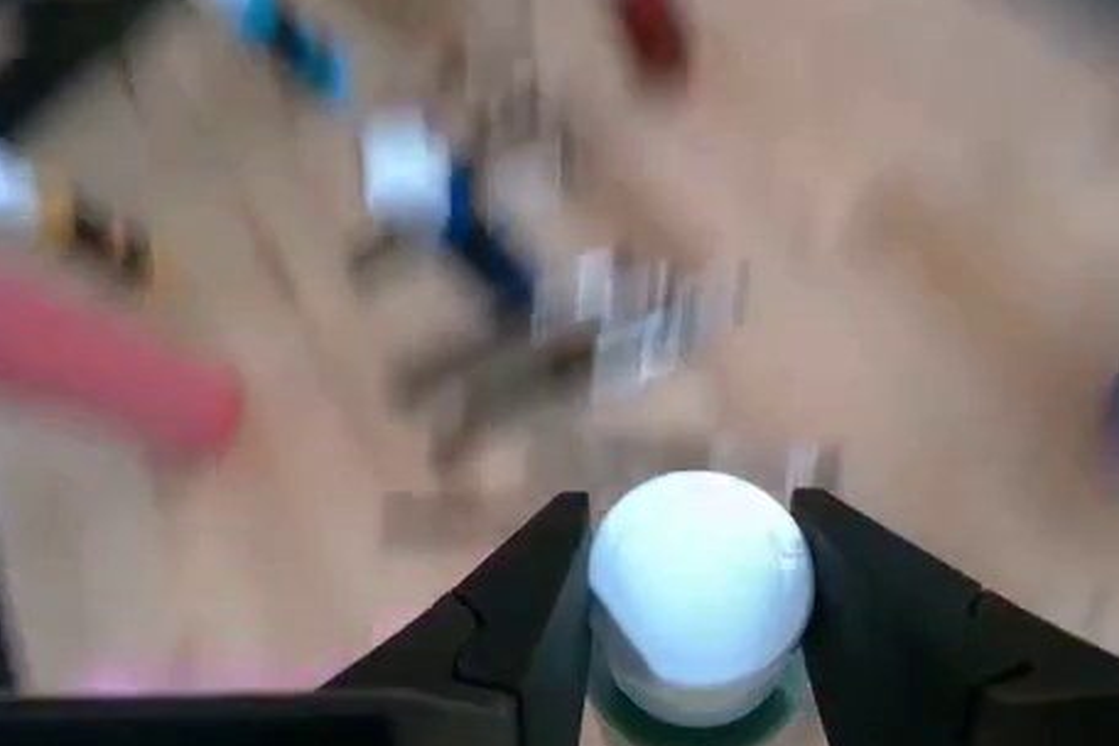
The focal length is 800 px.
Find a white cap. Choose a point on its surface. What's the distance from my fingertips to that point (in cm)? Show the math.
Where the fingertips would meet: pixel (702, 519), depth ≈ 10.9 cm
White cap: pixel (698, 565), depth ≈ 9.8 cm
Forward = object depth − fingertip depth = 9.8 − 10.9 = -1.1 cm
Right of the fingertips ≈ -0.2 cm
Down from the fingertips ≈ 0.4 cm
Total distance = √(forward² + right² + down²) = √((-1.1)² + (-0.2)² + 0.4²) = 1.2 cm
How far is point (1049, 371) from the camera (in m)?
0.297
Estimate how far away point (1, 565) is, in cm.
43.7
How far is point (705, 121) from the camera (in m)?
0.381
